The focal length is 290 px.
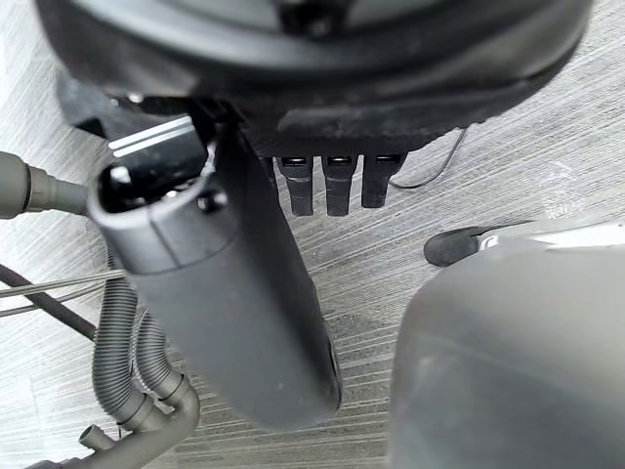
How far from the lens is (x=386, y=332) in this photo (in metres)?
0.62

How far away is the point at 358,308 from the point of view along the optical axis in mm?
643

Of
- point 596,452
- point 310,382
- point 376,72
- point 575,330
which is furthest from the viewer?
point 575,330

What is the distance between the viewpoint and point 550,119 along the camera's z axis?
0.49 m

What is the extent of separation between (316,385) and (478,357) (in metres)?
0.12

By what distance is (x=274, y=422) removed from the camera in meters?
0.08

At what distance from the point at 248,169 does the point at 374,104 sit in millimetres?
26

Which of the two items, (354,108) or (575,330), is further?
(575,330)

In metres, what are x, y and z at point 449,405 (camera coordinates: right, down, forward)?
(0.066, 0.083, 0.147)

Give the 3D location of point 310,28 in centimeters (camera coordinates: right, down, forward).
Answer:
(-0.1, -2.8, 3.9)

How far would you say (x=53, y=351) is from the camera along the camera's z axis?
3.595ft

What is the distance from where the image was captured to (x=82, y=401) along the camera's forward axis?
3.329 ft

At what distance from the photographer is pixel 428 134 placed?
2.96 inches

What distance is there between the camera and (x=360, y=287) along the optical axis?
0.64m

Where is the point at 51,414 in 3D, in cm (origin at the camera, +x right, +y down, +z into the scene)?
(-102.5, 67.9, 111.5)

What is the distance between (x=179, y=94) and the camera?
0.154ft

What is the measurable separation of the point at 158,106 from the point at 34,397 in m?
1.72

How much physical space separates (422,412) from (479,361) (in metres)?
0.04

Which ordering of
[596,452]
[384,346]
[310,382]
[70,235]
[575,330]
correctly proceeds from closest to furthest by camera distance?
1. [310,382]
2. [596,452]
3. [575,330]
4. [384,346]
5. [70,235]

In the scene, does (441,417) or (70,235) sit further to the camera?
(70,235)

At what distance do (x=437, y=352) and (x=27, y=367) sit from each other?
168.8cm

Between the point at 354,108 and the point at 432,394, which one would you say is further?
the point at 432,394

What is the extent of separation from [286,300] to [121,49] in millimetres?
49
